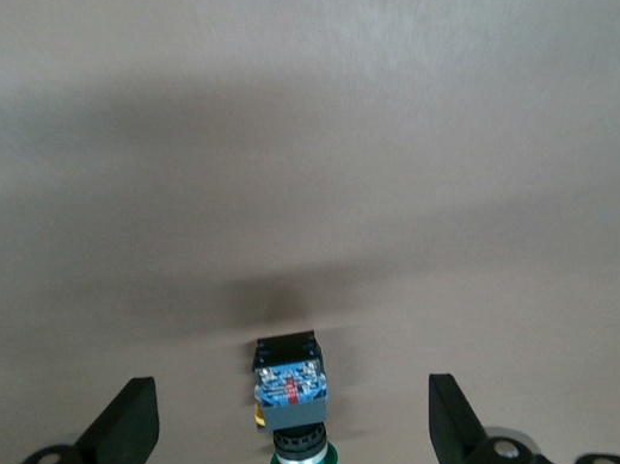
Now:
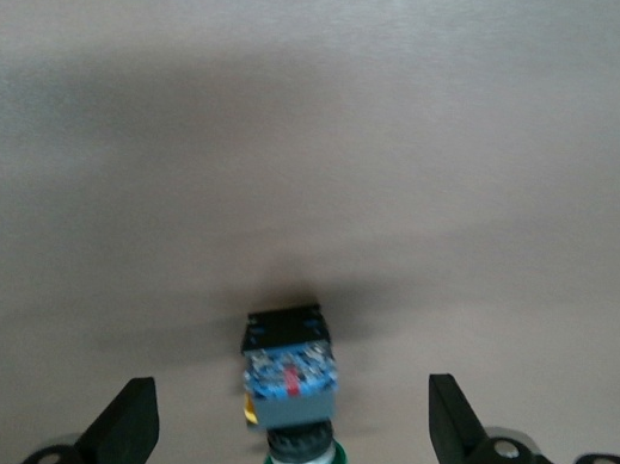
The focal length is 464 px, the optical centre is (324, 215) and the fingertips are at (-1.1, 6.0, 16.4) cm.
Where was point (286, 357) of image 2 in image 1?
[287, 372]
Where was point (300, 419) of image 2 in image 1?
[299, 422]
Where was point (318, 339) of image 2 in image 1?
[312, 358]
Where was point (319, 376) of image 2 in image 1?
[313, 387]
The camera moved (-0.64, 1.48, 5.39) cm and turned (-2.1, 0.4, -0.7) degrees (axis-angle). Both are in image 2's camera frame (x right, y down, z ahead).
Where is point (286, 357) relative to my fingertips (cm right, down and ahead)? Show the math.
Same point in image 1: (287, 372)
Lens distortion: small
With the camera's turn undone = (287, 372) rotated by (2.1, -0.4, 0.7) degrees = (282, 353)
Parallax in x = 282 − 286 = -4 px, too small to triangulate
Depth ≈ 17.6 cm
Right of the camera = (x − centre x) × depth ÷ focal length = (286 − 324) × 17.6 ÷ 464 = -1.4 cm
Down from the camera = (y − centre y) × depth ÷ focal length = (357 − 215) × 17.6 ÷ 464 = 5.4 cm
From the fingertips = (right, down, depth) − fingertips = (-1.4, 5.4, 17.6) − (-1.1, 6.0, 16.4) = (-0.3, -0.6, 1.2) cm
Would the fingertips close on that exact spot? maybe
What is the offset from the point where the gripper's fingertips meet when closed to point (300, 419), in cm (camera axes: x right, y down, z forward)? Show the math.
Same point in image 1: (299, 422)
Lens distortion: small
With the camera's turn undone = (299, 422) rotated by (2.1, -0.4, 0.7) degrees = (294, 402)
Parallax in y = 402 − 419 = -17 px
Pixels from centre = 402 − 215 = 187 px
Depth = (focal length × move down − pixels from centre × move ahead) ÷ parallax = (464 × 1.48 − 187 × 5.39) ÷ (-17) = (686.72 − 1007.93) ÷ (-17) = -321.21 ÷ (-17) = 18.9 cm
Right of the camera = (x − centre x) × depth ÷ focal length = (300 − 324) × 18.9 ÷ 464 = -1.0 cm
Down from the camera = (y − centre y) × depth ÷ focal length = (419 − 215) × 18.9 ÷ 464 = 8.3 cm
From the fingertips = (right, down, depth) − fingertips = (-1.0, 8.3, 18.9) − (-1.1, 6.0, 16.4) = (0.1, 2.3, 2.5) cm
Would the fingertips close on that exact spot? no
